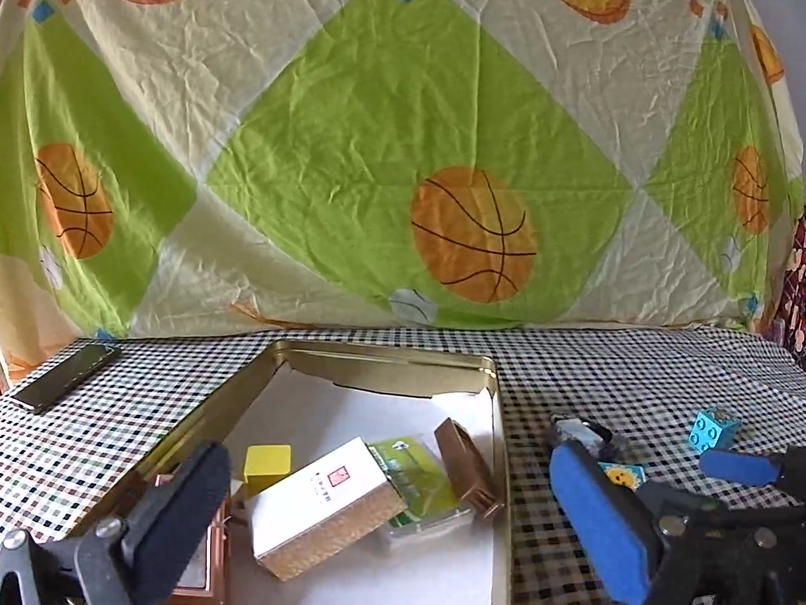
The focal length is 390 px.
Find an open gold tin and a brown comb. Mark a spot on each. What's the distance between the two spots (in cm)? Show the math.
Open gold tin: pixel (388, 366), depth ≈ 33.5 cm
Brown comb: pixel (468, 471), depth ≈ 20.0 cm
Difference in the image plane ≈ 6.4 cm
Depth difference = 33.5 - 20.0 = 13.5 cm
Distance = sqrt(difference in the image plane^2 + depth difference^2) = sqrt(6.4^2 + 13.5^2) = 14.9 cm
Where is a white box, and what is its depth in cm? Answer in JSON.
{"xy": [325, 503], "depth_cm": 17.0}
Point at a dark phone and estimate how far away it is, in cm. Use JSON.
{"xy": [65, 376], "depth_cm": 33.6}
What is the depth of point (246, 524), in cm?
18.1
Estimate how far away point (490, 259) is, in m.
0.43
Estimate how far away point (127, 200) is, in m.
0.37
